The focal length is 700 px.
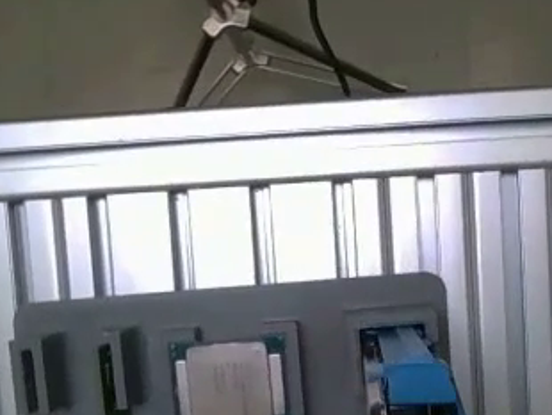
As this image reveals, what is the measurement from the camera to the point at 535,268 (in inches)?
12.80

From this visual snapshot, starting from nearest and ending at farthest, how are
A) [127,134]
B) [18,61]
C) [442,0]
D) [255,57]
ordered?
1. [127,134]
2. [255,57]
3. [442,0]
4. [18,61]

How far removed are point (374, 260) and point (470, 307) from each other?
2.04 inches

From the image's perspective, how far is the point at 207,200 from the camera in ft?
1.127

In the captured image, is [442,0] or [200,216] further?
[442,0]

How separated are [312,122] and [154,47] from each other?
0.926m

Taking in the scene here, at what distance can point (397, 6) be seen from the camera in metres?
1.164

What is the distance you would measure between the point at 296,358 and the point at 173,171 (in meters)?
0.108

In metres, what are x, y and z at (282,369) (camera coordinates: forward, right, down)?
(0.315, 0.003, 0.074)

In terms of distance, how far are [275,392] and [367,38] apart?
0.936 meters

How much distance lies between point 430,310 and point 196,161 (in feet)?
0.434

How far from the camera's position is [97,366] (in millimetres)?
309

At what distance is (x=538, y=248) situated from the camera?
326 mm

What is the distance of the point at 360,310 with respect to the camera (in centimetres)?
32.3

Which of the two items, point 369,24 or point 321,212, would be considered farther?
point 369,24

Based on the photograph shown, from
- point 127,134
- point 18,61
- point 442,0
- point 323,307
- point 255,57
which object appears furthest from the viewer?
point 18,61

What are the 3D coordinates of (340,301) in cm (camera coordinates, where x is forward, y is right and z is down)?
(32.6, 3.1, 4.5)

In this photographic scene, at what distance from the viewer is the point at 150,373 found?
13.06 inches

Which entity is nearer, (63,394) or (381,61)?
(63,394)

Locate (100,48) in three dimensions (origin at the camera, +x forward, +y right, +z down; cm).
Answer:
(122.3, -28.6, -25.7)

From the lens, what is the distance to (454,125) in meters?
0.335

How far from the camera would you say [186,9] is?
1.211 meters
